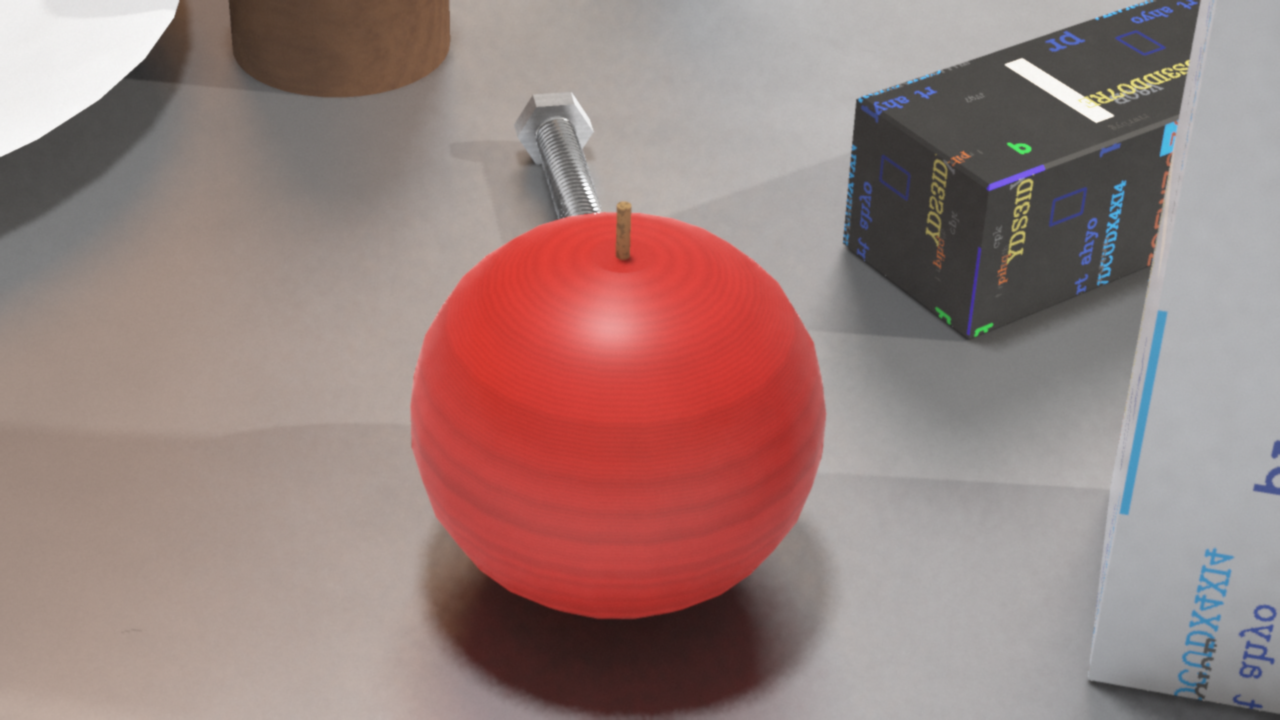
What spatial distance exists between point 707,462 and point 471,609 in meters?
0.065

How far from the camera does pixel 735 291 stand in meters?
0.410

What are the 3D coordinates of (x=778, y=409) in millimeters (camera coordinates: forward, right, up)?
(406, 23, -8)

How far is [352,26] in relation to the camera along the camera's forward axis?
576 millimetres

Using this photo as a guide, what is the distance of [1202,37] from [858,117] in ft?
0.483

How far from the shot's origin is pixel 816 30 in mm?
621

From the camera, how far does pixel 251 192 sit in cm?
55.1

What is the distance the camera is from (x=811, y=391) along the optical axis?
41.6cm

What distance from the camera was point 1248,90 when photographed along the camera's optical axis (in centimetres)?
35.4

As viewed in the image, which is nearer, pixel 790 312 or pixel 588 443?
pixel 588 443

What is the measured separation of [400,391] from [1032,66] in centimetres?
15.8

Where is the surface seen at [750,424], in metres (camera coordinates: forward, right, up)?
(0.402, 0.019, -0.011)

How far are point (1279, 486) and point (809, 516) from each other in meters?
0.100

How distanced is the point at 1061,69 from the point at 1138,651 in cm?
15.8

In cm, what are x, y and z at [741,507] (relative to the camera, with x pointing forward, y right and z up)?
(40.4, 1.7, -2.5)

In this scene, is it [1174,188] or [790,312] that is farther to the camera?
[790,312]

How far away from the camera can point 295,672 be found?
42.4cm

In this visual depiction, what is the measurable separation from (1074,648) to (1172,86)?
5.83 inches

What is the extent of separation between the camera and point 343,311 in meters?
0.514

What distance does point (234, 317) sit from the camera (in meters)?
0.511
